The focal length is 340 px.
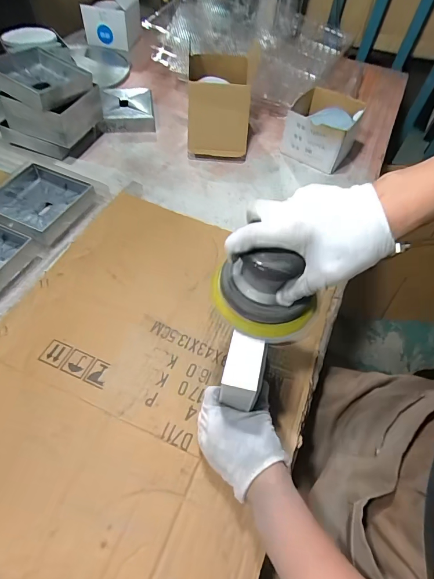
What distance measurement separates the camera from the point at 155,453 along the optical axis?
38.9 centimetres

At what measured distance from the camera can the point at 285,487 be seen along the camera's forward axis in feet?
1.020

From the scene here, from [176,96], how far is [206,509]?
3.235ft

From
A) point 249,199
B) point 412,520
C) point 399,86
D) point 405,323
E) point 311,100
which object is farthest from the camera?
point 405,323

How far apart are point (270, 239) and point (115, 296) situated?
0.313 m

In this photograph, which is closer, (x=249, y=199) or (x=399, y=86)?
(x=249, y=199)

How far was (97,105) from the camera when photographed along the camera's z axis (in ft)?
2.447

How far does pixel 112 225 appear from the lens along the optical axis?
0.598 metres

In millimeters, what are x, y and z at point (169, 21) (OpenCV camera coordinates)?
(-143, -798, 1005)

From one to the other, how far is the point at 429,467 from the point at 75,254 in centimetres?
54.3

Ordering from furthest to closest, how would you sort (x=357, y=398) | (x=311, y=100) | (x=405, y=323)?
(x=405, y=323), (x=311, y=100), (x=357, y=398)

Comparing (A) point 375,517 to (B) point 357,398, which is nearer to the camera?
(A) point 375,517

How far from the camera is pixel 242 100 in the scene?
72.7cm

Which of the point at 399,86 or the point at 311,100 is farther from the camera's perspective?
the point at 399,86

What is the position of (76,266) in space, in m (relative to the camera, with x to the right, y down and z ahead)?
(-0.229, -0.038, 0.548)

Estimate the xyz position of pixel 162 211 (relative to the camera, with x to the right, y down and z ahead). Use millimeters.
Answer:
(-102, -145, 625)

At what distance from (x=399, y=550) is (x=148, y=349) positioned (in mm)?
337

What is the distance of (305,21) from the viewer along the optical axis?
0.989 metres

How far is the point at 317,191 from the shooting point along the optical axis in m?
0.302

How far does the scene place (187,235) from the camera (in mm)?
593

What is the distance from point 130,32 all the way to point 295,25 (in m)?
0.523

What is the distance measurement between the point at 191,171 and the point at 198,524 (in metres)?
0.625

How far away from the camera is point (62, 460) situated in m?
0.385
